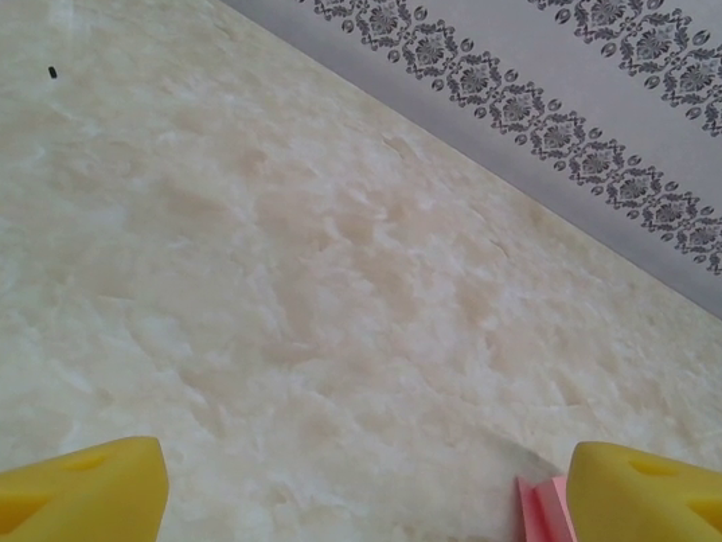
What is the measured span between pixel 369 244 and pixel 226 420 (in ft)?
0.68

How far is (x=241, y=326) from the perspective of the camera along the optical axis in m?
0.38

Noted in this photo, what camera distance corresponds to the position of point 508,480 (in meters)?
0.42

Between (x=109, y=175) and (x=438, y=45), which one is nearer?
(x=109, y=175)

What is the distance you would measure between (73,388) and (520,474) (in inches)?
13.22

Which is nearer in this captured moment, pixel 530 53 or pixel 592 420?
pixel 592 420

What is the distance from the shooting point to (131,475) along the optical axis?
8.1 centimetres

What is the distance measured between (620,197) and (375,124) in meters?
0.32

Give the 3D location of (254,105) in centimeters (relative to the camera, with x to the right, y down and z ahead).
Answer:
(-10.2, -15.9, 50.8)

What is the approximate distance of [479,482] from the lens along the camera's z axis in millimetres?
405

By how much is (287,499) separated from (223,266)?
17.2 centimetres

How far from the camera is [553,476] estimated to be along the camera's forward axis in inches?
17.35

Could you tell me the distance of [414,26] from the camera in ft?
1.84

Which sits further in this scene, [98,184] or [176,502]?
[98,184]

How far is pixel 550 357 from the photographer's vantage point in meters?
0.52

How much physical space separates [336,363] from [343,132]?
25.9cm

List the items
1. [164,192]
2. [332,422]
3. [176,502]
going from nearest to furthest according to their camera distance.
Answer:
[176,502] → [332,422] → [164,192]

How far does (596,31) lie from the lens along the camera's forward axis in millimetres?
524

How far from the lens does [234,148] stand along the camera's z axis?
18.40 inches

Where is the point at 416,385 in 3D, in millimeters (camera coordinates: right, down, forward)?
(44, 92, 425)

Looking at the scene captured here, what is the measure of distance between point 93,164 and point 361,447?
0.942ft

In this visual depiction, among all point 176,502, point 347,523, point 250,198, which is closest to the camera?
point 176,502

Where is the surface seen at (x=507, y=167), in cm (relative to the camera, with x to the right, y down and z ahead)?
(17.9, -12.7, 64.6)
